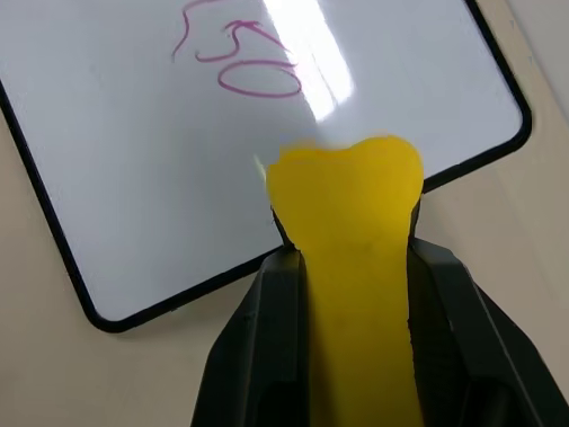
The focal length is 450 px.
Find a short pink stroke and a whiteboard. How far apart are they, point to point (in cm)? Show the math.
Short pink stroke: at (282, 65), depth: about 18.8 cm
Whiteboard: at (116, 176), depth: about 18.6 cm
Difference in the image plane: about 8.4 cm
Depth difference = 18.8 - 18.6 = 0.2 cm
Straight-line distance = sqrt(difference in the image plane^2 + depth difference^2) = sqrt(8.4^2 + 0.2^2) = 8.4 cm
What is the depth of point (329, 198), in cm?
9.0
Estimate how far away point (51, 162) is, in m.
0.18
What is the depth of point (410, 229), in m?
0.09
